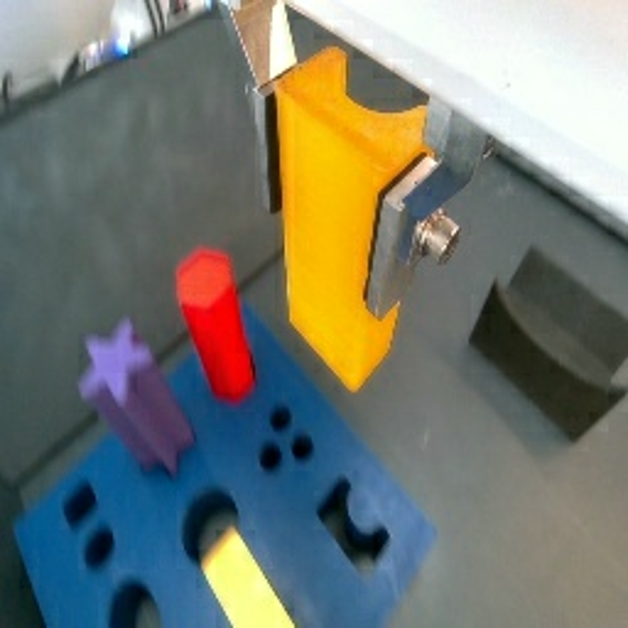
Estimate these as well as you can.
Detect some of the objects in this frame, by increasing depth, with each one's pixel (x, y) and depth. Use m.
1. yellow block: [337, 155], 0.121 m
2. yellow block: [246, 597], 0.178 m
3. purple star-shaped peg: [126, 383], 0.230 m
4. red hexagonal peg: [207, 293], 0.256 m
5. blue board with holes: [339, 540], 0.321 m
6. black curved block: [555, 339], 0.400 m

